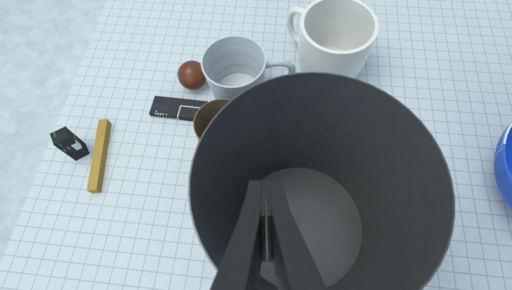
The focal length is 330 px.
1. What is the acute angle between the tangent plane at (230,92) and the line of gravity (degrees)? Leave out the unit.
5
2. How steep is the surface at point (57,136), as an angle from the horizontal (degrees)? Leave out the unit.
0
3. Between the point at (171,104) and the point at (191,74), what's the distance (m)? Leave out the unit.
0.053
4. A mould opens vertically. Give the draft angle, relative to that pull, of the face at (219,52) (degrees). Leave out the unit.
5
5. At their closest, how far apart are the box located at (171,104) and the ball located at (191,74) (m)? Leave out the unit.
0.015
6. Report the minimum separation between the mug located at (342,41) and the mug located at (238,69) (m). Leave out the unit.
0.016
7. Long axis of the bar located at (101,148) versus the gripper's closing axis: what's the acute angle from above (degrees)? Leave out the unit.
88
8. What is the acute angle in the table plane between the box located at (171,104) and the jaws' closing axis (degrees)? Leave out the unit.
9
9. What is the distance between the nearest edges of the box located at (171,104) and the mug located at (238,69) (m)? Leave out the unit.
0.012
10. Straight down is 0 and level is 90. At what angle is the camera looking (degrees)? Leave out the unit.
25
